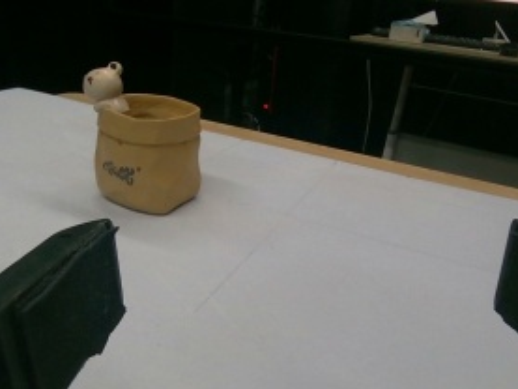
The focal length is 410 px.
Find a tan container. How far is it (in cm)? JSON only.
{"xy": [150, 135], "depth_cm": 28.8}
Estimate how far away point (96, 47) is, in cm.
140.9
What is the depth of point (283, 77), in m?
1.919
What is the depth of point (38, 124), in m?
0.487
